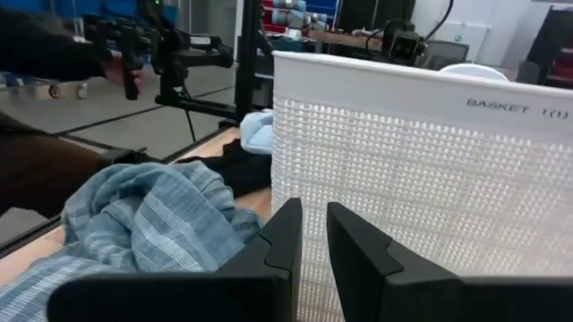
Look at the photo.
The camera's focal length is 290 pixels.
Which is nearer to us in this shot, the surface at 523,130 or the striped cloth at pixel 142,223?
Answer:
The surface at 523,130 is closer.
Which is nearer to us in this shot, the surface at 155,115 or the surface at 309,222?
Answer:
The surface at 309,222 is closer.
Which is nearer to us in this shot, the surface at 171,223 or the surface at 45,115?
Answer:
The surface at 171,223 is closer.
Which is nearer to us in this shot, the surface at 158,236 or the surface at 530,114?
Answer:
The surface at 530,114 is closer.
